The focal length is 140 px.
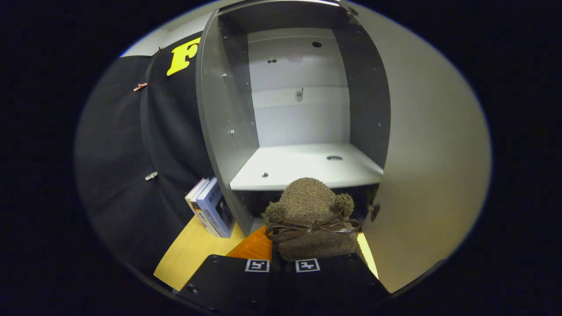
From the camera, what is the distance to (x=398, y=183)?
0.653 feet

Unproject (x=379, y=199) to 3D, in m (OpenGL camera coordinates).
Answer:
(0.211, -0.091, -0.261)

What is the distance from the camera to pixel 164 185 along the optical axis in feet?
2.321

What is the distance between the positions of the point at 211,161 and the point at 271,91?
0.349 m

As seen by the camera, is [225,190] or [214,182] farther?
[214,182]

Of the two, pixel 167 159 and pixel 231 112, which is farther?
pixel 167 159

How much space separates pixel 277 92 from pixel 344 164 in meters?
0.345

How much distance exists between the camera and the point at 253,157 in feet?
1.439

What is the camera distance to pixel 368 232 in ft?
0.951

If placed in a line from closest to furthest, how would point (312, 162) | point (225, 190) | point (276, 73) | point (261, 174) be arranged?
point (225, 190) → point (261, 174) → point (312, 162) → point (276, 73)

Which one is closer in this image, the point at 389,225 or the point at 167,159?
the point at 389,225

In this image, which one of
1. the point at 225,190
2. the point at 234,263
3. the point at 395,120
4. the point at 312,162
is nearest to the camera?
the point at 234,263

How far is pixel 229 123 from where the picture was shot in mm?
295

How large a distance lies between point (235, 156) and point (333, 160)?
0.796ft

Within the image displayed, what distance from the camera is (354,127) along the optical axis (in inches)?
17.00

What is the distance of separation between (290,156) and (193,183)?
0.723 m

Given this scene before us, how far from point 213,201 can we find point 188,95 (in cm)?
64.1

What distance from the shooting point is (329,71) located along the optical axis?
38.2 cm

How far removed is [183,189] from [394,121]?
110.9 cm

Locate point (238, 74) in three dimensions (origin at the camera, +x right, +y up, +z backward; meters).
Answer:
(-0.130, 0.289, -0.317)

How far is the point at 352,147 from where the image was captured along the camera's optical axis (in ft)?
1.425

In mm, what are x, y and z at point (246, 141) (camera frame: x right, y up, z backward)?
(-109, 74, -394)

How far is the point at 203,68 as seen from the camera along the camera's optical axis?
0.551 ft
